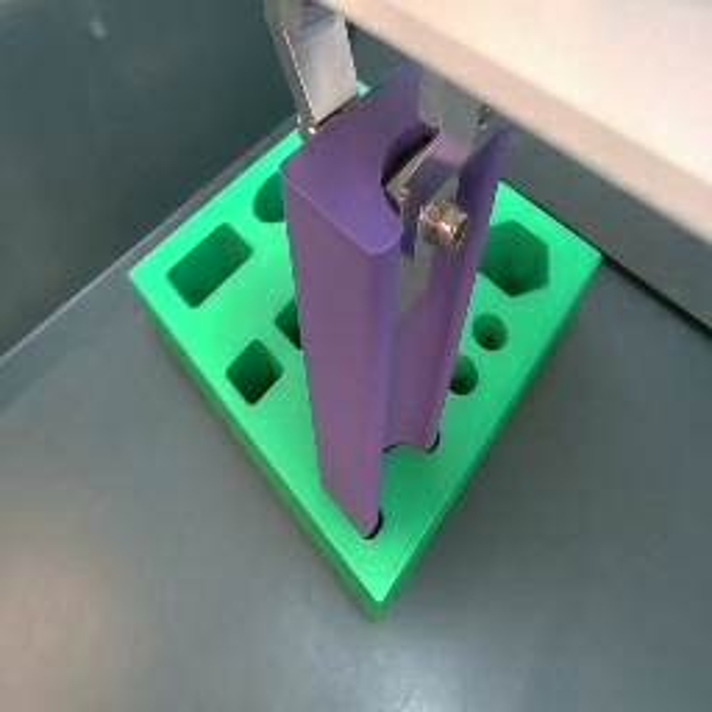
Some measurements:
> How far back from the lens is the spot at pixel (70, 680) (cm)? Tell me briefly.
The camera is 23.9 cm from the spot at pixel (70, 680).
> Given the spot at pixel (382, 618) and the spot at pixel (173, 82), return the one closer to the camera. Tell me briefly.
Going with the spot at pixel (382, 618).
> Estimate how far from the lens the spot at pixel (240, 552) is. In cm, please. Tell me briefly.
26.6 cm.
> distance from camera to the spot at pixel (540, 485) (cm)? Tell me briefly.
I'd say 28.1 cm.
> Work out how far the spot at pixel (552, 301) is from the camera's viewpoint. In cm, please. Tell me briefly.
It's 28.0 cm away.
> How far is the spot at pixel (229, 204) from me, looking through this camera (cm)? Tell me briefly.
32.0 cm, roughly.
